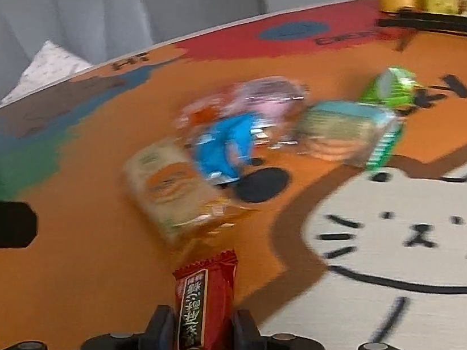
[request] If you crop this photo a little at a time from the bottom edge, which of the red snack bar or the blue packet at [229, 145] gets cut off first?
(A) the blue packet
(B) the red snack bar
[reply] (B) the red snack bar
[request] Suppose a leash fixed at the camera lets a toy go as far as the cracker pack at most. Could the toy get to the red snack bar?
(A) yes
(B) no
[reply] (A) yes
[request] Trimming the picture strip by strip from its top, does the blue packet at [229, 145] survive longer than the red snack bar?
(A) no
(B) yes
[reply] (A) no
